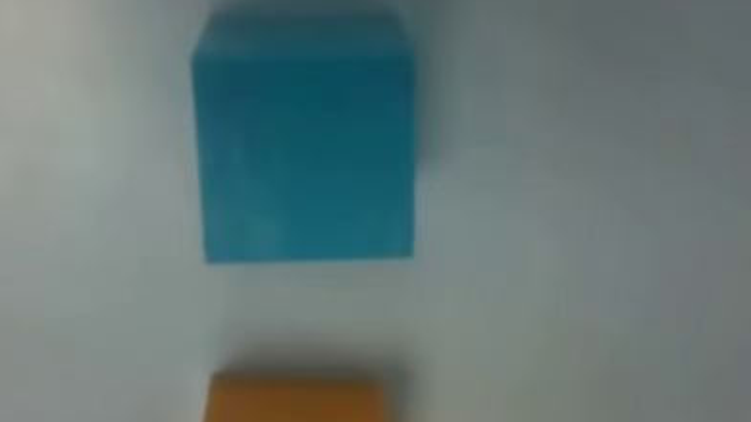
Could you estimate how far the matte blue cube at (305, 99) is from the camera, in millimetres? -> about 215 millimetres
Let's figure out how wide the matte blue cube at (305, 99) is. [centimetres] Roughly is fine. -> about 4 centimetres
